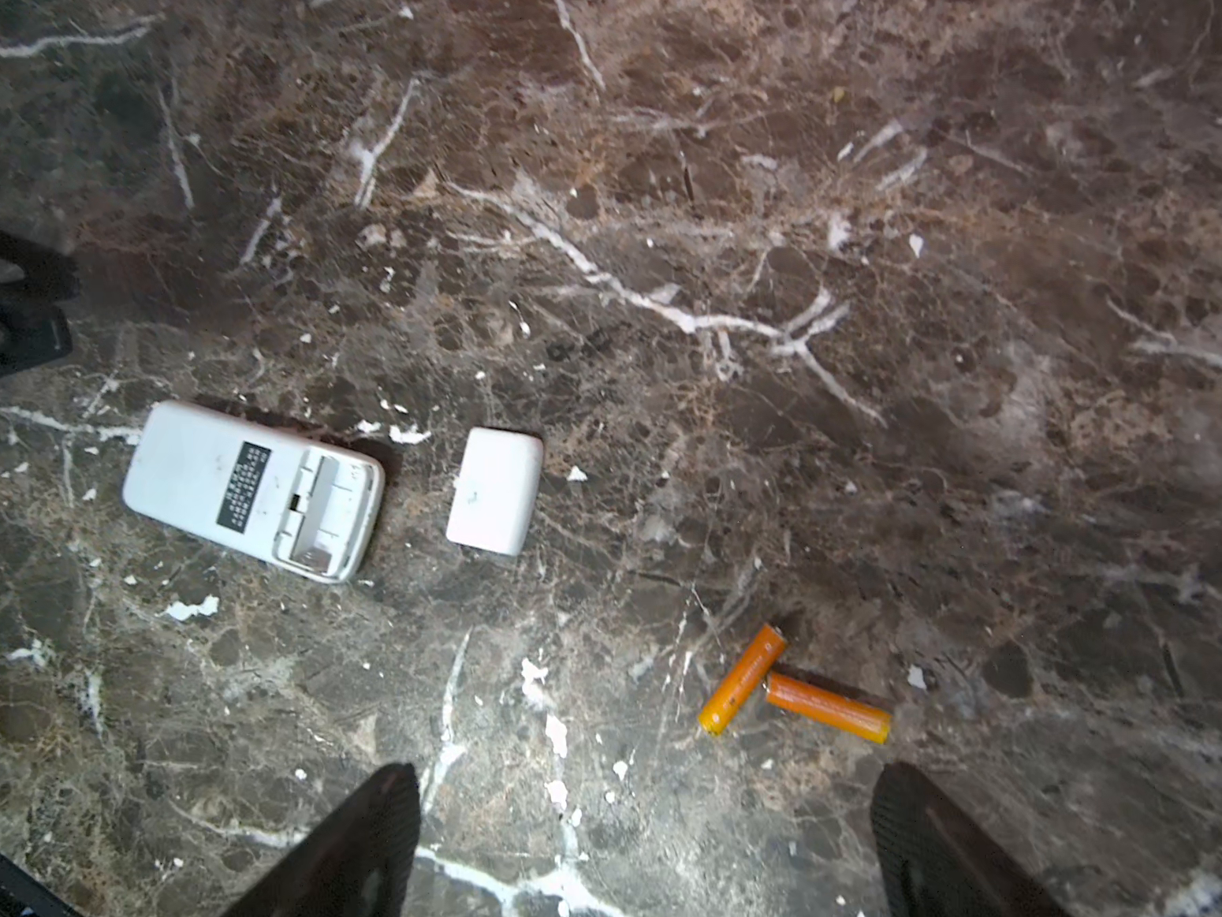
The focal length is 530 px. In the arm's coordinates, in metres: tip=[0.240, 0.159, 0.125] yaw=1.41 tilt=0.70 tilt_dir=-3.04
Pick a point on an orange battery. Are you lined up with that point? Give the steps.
Orange battery: pixel (765, 648)
Spot straight below the gripper: (700, 694)
Offset right in the picture: about 0.025 m
Offset up in the picture: about 0.016 m
Picture right, in the arm's axes = (cos(yaw), sin(yaw)) = (cos(1.41), sin(1.41)) = (0.160, 0.987)
Picture up, in the arm's axes = (-sin(yaw), cos(yaw)) = (-0.987, 0.160)
Move = offset right * picture right + offset up * picture up = 0.025 * (0.160, 0.987) + 0.016 * (-0.987, 0.160) = (-0.012, 0.027) m
Goal = tip + move = (0.240, 0.159) + (-0.012, 0.027) = (0.228, 0.186) m
Length of the move = sqrt((-0.012)^2 + 0.027^2) = 0.030 m
Lined up (within 0.02 m)? 0.030 >= 0.02, so no
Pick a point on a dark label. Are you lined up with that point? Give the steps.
Dark label: pixel (250, 464)
Spot straight below the gripper: (700, 694)
Offset right in the picture: about -0.200 m
Offset up in the picture: about 0.092 m
Picture right, in the arm's axes = (cos(yaw), sin(yaw)) = (cos(1.41), sin(1.41)) = (0.160, 0.987)
Picture up, in the arm's axes = (-sin(yaw), cos(yaw)) = (-0.987, 0.160)
Move = offset right * picture right + offset up * picture up = -0.200 * (0.160, 0.987) + 0.092 * (-0.987, 0.160) = (-0.123, -0.183) m
Goal = tip + move = (0.240, 0.159) + (-0.123, -0.183) = (0.117, -0.024) m
Length of the move = sqrt((-0.123)^2 + (-0.183)^2) = 0.220 m
Lined up (within 0.02 m)? 0.220 >= 0.02, so no
